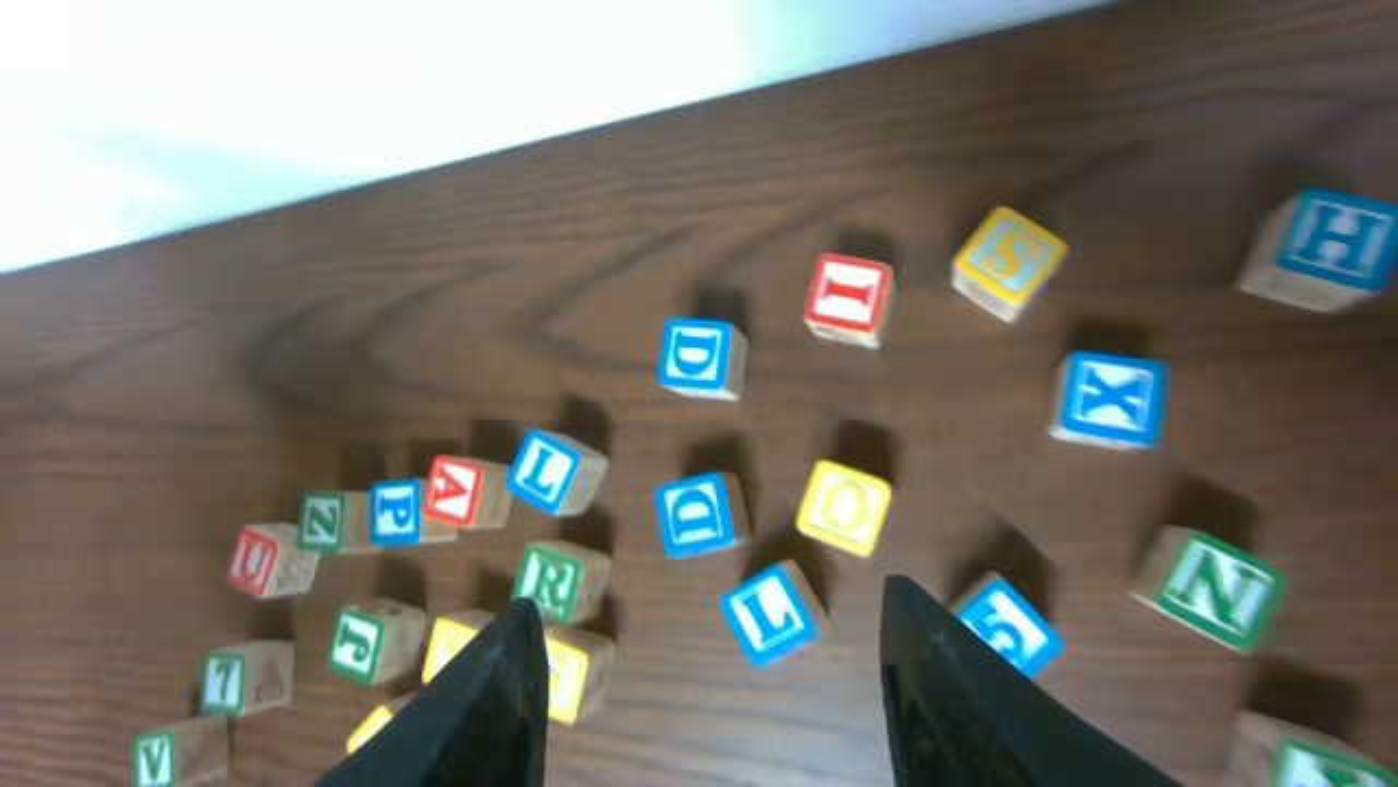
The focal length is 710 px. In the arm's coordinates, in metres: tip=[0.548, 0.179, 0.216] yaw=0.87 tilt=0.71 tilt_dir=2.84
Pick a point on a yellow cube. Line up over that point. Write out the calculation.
Yellow cube: at (846, 499)
Going straight down, the gripper lands at: (860, 580)
Offset right in the image ~ -0.001 m
Offset up in the image ~ 0.032 m
Image right, in the arm's axes = (cos(yaw), sin(yaw)) = (cos(0.87), sin(0.87)) = (0.645, 0.764)
Image up, in the arm's axes = (-sin(yaw), cos(yaw)) = (-0.764, 0.645)
Move = offset right * image right + offset up * image up = -0.001 * (0.645, 0.764) + 0.032 * (-0.764, 0.645) = (-0.025, 0.020) m
Goal = tip + move = (0.548, 0.179) + (-0.025, 0.020) = (0.523, 0.199) m
Length of the move = sqrt((-0.025)**2 + 0.020**2) = 0.032 m
Lined up to begin with (within 0.02 m)? 0.032 >= 0.02, so no
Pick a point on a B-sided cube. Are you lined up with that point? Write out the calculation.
B-sided cube: at (1322, 259)
Going straight down, the gripper lands at: (860, 580)
Offset right in the image ~ 0.162 m
Offset up in the image ~ 0.109 m
Image right, in the arm's axes = (cos(yaw), sin(yaw)) = (cos(0.87), sin(0.87)) = (0.645, 0.764)
Image up, in the arm's axes = (-sin(yaw), cos(yaw)) = (-0.764, 0.645)
Move = offset right * image right + offset up * image up = 0.162 * (0.645, 0.764) + 0.109 * (-0.764, 0.645) = (0.021, 0.194) m
Goal = tip + move = (0.548, 0.179) + (0.021, 0.194) = (0.569, 0.373) m
Length of the move = sqrt(0.021**2 + 0.194**2) = 0.195 m
Lined up (within 0.02 m)? 0.195 >= 0.02, so no
